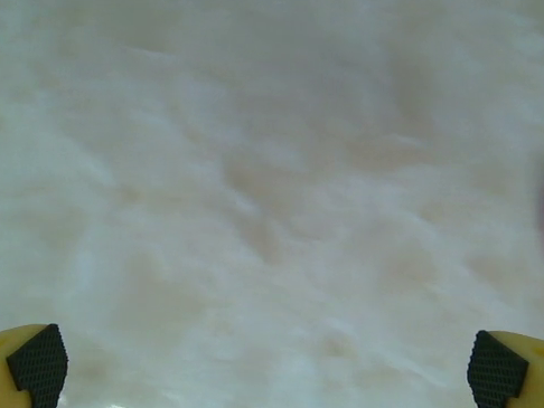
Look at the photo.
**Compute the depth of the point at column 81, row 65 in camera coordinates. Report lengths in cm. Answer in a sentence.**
The depth of the point at column 81, row 65 is 20.0cm.

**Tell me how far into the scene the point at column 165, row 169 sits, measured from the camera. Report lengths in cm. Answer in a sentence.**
Along the camera's viewing axis, the point at column 165, row 169 is 20.4cm out.

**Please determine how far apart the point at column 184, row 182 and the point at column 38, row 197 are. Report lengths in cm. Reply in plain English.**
Straight-line distance, the point at column 184, row 182 to the point at column 38, row 197: 6.6cm.

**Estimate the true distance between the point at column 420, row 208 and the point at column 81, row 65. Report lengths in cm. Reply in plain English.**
Straight-line distance, the point at column 420, row 208 to the point at column 81, row 65: 17.6cm.

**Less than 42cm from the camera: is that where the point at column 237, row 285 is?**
Yes

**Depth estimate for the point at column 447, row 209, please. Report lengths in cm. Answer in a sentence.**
The distance from the camera to the point at column 447, row 209 is 22.1cm.

